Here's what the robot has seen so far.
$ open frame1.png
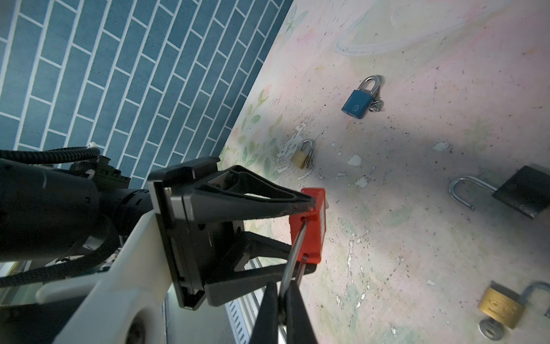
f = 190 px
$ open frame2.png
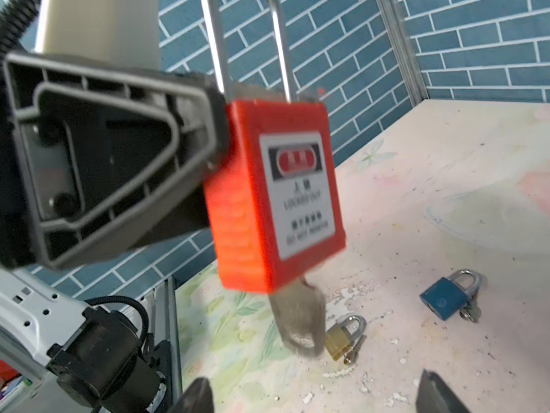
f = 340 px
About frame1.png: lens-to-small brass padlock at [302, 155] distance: 36.5cm
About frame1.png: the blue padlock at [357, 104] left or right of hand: right
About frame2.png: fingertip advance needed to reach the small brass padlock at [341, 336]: 22.0cm
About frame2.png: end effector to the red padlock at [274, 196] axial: 1.7cm
